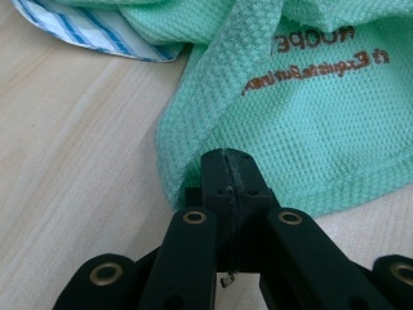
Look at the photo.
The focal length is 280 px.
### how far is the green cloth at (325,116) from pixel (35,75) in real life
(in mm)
130 millimeters

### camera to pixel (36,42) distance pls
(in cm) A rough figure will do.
13 centimeters

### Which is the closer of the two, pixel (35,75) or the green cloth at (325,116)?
the green cloth at (325,116)

